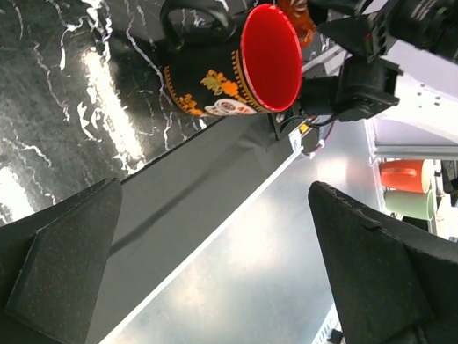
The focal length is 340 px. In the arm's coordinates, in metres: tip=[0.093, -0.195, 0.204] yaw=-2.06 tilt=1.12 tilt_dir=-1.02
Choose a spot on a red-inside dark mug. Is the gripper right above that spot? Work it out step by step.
Red-inside dark mug: at (238, 69)
Going straight down, the gripper lands at: (43, 168)
Gap right in the image ≈ 0.126 m
Gap up in the image ≈ 0.090 m
Image right, in the arm's axes = (cos(yaw), sin(yaw)) = (cos(-2.06), sin(-2.06)) = (-0.470, -0.883)
Image up, in the arm's axes = (-sin(yaw), cos(yaw)) = (0.883, -0.470)
Move = gap right × image right + gap up × image up = 0.126 × (-0.470, -0.883) + 0.090 × (0.883, -0.470) = (0.020, -0.154) m
Goal = tip + move = (0.093, -0.195) + (0.020, -0.154) = (0.113, -0.349) m
Length of the move = √(0.020² + (-0.154)²) = 0.155 m
Lined up (within 0.02 m)? 0.155 ≥ 0.02, so no
